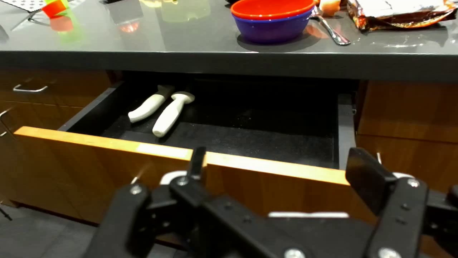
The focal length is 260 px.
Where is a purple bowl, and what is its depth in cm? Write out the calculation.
Pixel: (271, 32)
Opposite edges: (239, 30), (306, 24)
Size in the image = sqrt((306 - 239)^2 + (30 - 24)^2) = 67 px
Real size: about 10.9 cm
Distance = focal length * real size / size in the image = 260 * 10.9 / 67 = 42.3 cm
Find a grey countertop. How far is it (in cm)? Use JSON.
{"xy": [179, 39], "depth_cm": 50.8}
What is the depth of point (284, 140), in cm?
43.0
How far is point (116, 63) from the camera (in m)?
0.518
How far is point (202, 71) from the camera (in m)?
0.465
